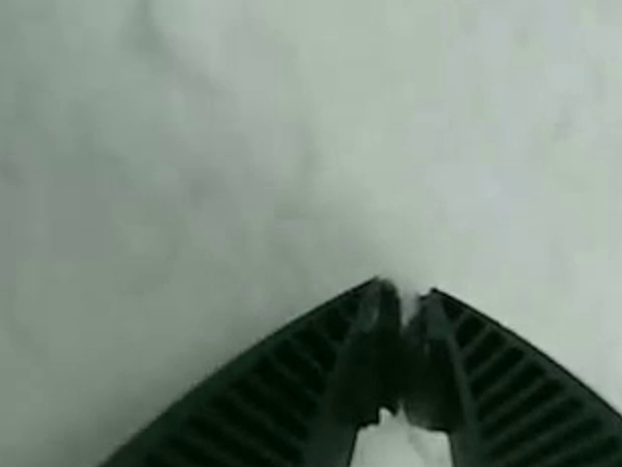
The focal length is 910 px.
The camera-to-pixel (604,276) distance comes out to 13.5 cm.
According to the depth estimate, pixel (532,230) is 13.5 cm from the camera.
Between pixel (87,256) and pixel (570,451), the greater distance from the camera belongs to pixel (87,256).
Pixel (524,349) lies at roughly 11.3 cm from the camera.
